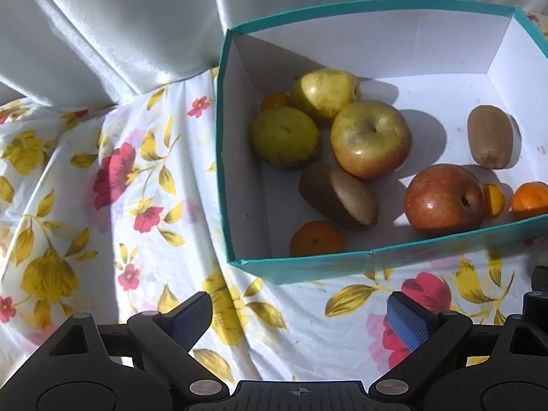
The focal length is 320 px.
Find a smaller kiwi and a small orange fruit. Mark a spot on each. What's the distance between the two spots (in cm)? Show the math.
Smaller kiwi: pixel (329, 189), depth ≈ 24.5 cm
Small orange fruit: pixel (317, 237), depth ≈ 24.5 cm
Gap across the image ≈ 3.8 cm
Depth gap = 24.5 − 24.5 = 0.0 cm
Total distance = √(gap across the image² + depth gap²) = √(3.8² + 0.0²) = 3.8 cm
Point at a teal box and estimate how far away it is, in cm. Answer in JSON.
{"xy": [437, 60], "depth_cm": 28.8}
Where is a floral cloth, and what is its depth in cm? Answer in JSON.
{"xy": [89, 210], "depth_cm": 32.9}
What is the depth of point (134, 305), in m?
0.29
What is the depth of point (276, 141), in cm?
25.2
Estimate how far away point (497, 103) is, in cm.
28.9
